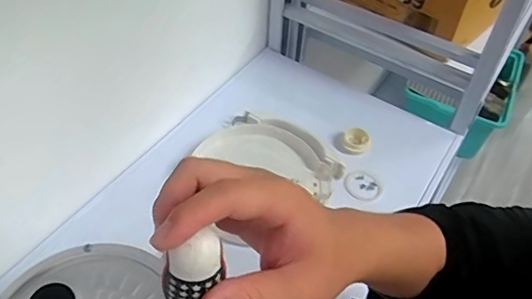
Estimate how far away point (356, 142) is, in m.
0.787
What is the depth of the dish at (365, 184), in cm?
74.4
